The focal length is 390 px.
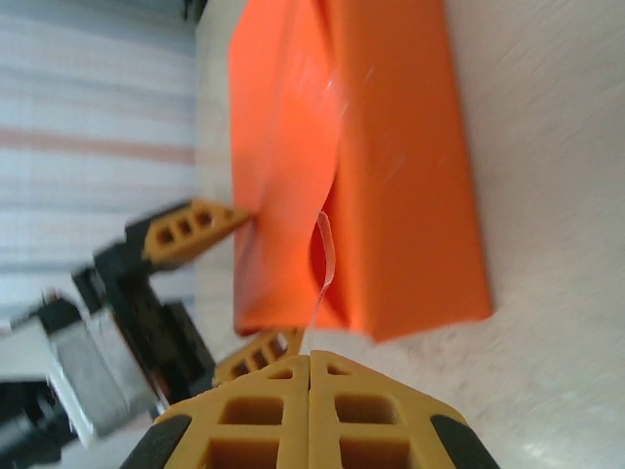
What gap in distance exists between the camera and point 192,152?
79.0 cm

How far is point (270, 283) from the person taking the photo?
19.5 cm

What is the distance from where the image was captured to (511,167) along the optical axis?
0.161 metres

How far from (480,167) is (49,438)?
262 mm

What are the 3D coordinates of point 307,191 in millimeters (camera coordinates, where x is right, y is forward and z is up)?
(-1, 163, 17)

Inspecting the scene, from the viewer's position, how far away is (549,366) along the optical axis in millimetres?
146

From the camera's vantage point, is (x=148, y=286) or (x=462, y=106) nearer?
(x=462, y=106)

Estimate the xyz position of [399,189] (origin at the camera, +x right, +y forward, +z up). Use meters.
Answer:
(0.035, 0.151, 0.017)

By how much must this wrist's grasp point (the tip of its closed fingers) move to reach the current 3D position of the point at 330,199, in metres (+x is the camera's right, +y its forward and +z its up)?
(0.007, 0.055, 0.046)

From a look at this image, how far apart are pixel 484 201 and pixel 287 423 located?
0.474ft

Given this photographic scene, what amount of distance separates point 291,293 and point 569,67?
0.454 ft

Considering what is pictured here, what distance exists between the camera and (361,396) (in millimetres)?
72

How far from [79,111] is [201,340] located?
0.634 metres

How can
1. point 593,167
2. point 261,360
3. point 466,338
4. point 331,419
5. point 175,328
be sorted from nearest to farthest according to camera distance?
1. point 331,419
2. point 593,167
3. point 466,338
4. point 261,360
5. point 175,328

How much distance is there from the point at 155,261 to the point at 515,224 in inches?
7.03

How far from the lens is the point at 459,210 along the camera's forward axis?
16.5 centimetres

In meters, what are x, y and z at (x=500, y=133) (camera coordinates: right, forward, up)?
(0.082, 0.165, 0.043)

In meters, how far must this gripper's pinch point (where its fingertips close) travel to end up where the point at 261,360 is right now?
0.128

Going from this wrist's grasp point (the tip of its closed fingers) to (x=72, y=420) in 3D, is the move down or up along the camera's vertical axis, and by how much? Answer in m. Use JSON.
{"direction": "down", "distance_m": 0.033}

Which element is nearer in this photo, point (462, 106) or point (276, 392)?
point (276, 392)

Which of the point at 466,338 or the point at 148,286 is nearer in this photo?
the point at 466,338

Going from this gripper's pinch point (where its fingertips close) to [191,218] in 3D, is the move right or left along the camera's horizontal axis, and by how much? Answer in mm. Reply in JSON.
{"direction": "left", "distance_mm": 69}

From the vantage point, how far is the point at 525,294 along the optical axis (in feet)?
0.507

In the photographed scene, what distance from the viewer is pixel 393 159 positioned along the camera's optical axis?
15.2 centimetres

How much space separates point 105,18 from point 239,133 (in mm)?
655

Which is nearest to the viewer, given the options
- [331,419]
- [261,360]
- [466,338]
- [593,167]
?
[331,419]

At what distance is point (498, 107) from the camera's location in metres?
0.166
